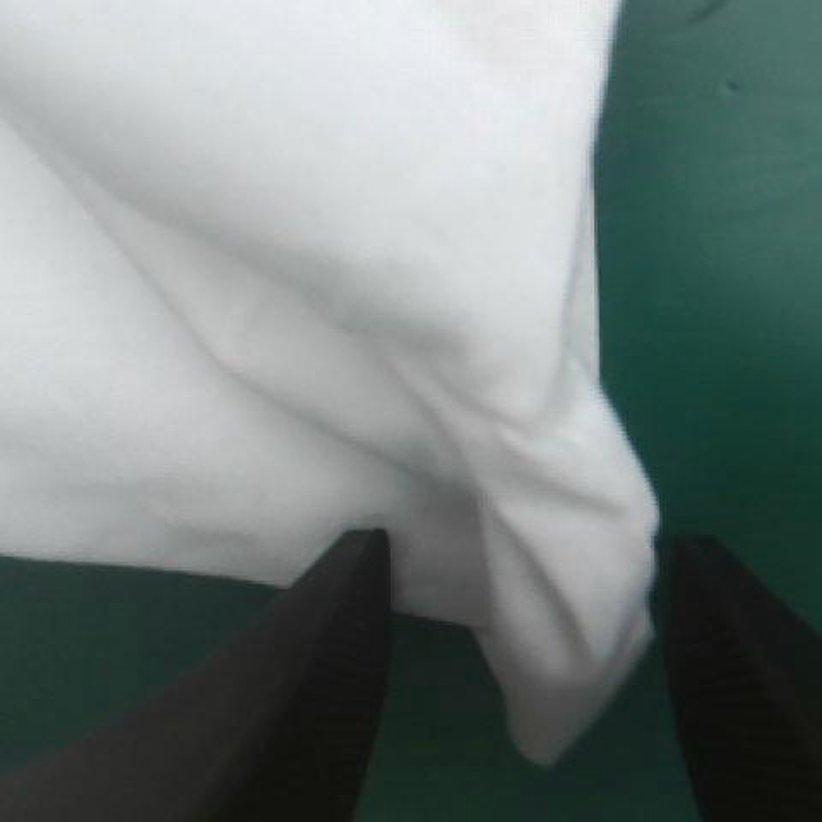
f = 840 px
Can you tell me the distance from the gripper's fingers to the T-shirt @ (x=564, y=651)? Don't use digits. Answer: one centimetre
